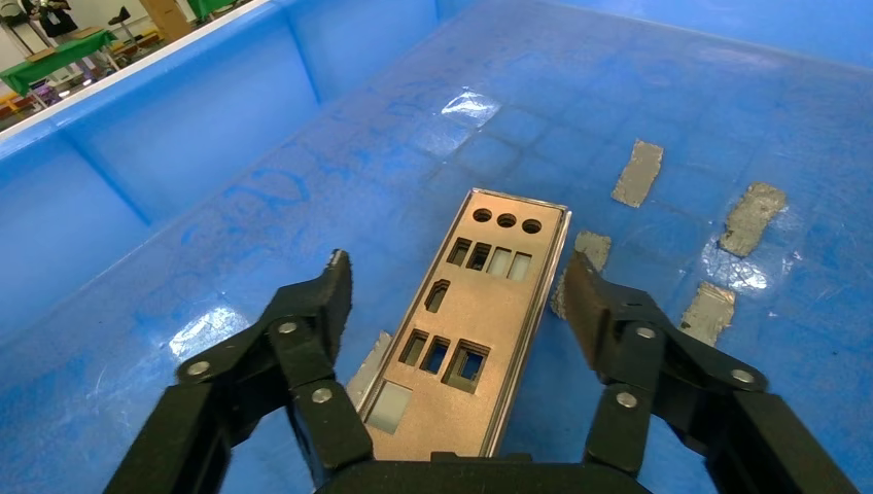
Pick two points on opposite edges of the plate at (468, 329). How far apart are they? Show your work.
Real size ~ 5.2 cm
Opposite edges: (407, 311), (528, 350)
Size in pixels = sqrt((528 - 407)**2 + (350 - 311)**2) = 127 px
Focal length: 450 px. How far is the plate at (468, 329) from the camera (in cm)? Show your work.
Distance from the camera = focal length * real size / size in pixels = 450 * 5.2 / 127 = 18.4 cm
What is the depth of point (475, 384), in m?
0.17
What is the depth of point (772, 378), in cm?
16.8
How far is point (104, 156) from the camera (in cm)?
22.3
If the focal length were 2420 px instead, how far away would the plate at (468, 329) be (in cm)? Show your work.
Distance from the camera = focal length * real size / size in pixels = 2420 * 5.2 / 127 = 99.1 cm
